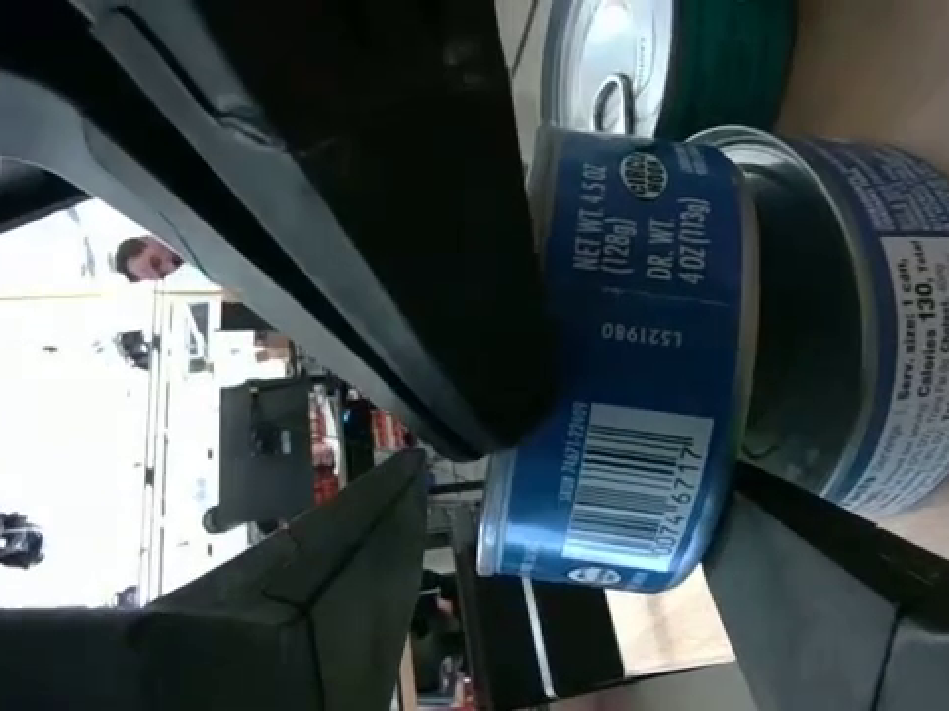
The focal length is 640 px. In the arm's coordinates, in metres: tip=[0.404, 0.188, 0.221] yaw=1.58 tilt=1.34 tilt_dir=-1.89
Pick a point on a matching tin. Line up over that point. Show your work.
Matching tin: at (872, 338)
Where the gripper would land: (920, 453)
Error right in the image ≈ 0.021 m (measured parallel to the ground, though from here the point appears left of the landing spot)
Error up in the image ≈ 0.023 m
Image right, in the arm's axes = (cos(yaw), sin(yaw)) = (cos(1.58), sin(1.58)) = (-0.009, 1.000)
Image up, in the arm's axes = (-sin(yaw), cos(yaw)) = (-1.000, -0.009)
Move = error right * image right + error up * image up = 0.021 * (-0.009, 1.000) + 0.023 * (-1.000, -0.009) = (-0.023, 0.021) m
Goal = tip + move = (0.404, 0.188) + (-0.023, 0.021) = (0.381, 0.209) m
Length of the move = sqrt((-0.023)^2 + 0.021^2) = 0.031 m
Already lined up (within 0.02 m)? 0.031 >= 0.02, so no
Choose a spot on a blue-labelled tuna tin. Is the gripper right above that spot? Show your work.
Blue-labelled tuna tin: at (625, 356)
Where the gripper would land: (920, 453)
Error right in the image ≈ 0.028 m (measured parallel to the ground, though from here the point appears left of the landing spot)
Error up in the image ≈ 0.021 m
Image right, in the arm's axes = (cos(yaw), sin(yaw)) = (cos(1.58), sin(1.58)) = (-0.009, 1.000)
Image up, in the arm's axes = (-sin(yaw), cos(yaw)) = (-1.000, -0.009)
Move = error right * image right + error up * image up = 0.028 * (-0.009, 1.000) + 0.021 * (-1.000, -0.009) = (-0.021, 0.028) m
Goal = tip + move = (0.404, 0.188) + (-0.021, 0.028) = (0.383, 0.216) m
Length of the move = sqrt((-0.021)^2 + 0.028^2) = 0.035 m
Lined up (within 0.02 m)? 0.035 >= 0.02, so no
